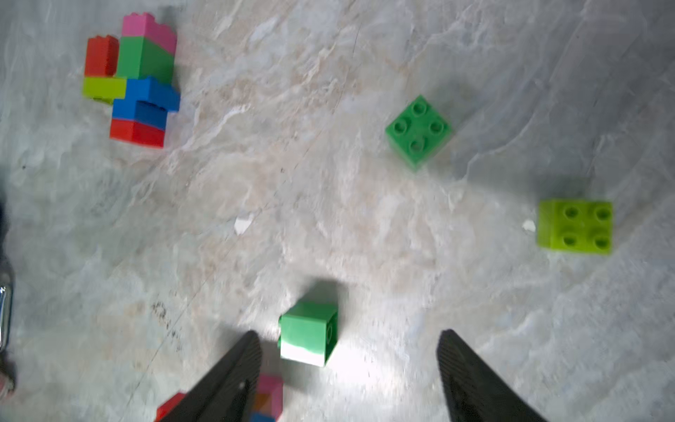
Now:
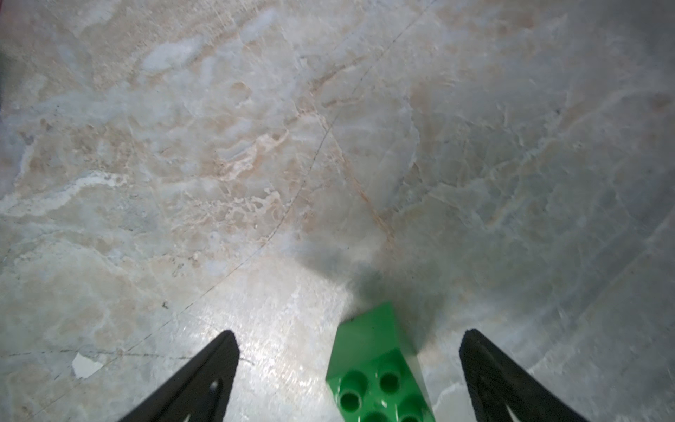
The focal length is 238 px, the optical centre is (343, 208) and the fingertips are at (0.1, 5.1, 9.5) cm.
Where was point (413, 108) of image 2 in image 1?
[404, 0]
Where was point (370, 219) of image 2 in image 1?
[394, 72]
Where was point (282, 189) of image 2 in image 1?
[338, 75]
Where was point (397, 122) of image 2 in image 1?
[397, 10]
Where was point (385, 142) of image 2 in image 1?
[392, 24]
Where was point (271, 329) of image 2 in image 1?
[348, 162]
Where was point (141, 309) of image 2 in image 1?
[269, 178]
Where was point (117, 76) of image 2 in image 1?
[238, 52]
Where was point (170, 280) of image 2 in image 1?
[283, 154]
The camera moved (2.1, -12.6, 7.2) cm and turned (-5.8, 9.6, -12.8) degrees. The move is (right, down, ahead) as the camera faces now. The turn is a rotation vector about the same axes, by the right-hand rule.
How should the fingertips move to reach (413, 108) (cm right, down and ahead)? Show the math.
Same point in image 1: (404, 0)
Lens distortion: small, but non-square pixels can throw off triangulation
Depth by eye: about 12.2 cm
Right of the camera: about 3.6 cm
Down from the camera: about -4.8 cm
From the fingertips = (right, down, depth) - fingertips = (3.6, -4.8, 12.2) - (0.1, 5.1, 9.5) = (3.5, -9.9, 2.7) cm
Would the fingertips close on that exact spot? no
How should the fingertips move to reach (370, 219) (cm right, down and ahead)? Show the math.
Same point in image 1: (394, 72)
Lens distortion: small, but non-square pixels can throw off triangulation
Depth by eye: about 12.7 cm
Right of the camera = (x - centre x) * depth / focal length = (370 - 343) * 12.7 / 238 = 1.4 cm
Down from the camera = (y - centre y) * depth / focal length = (219 - 208) * 12.7 / 238 = 0.6 cm
From the fingertips = (right, down, depth) - fingertips = (1.4, 0.6, 12.7) - (0.1, 5.1, 9.5) = (1.3, -4.5, 3.2) cm
Would the fingertips close on that exact spot? no
